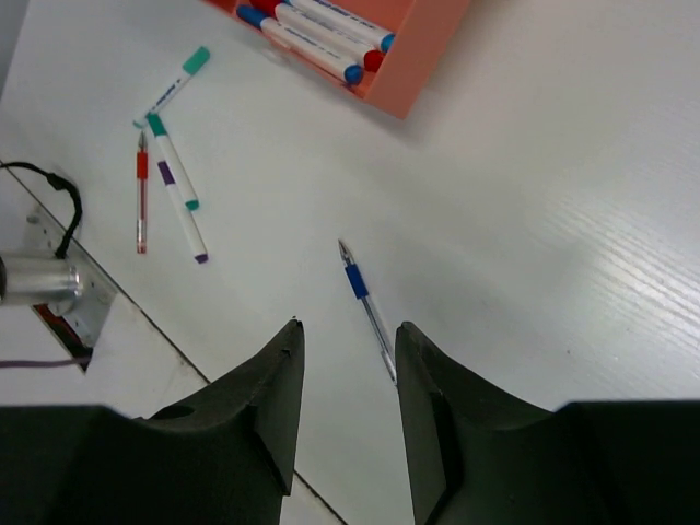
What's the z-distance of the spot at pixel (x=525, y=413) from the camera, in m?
0.072 m
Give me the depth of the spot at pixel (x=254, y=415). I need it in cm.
7.3 cm
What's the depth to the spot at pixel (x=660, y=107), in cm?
27.1 cm
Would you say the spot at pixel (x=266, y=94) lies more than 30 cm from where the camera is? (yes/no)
Yes
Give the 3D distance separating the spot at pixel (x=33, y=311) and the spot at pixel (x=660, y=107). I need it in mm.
731 mm
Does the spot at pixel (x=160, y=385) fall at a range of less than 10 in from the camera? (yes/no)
No
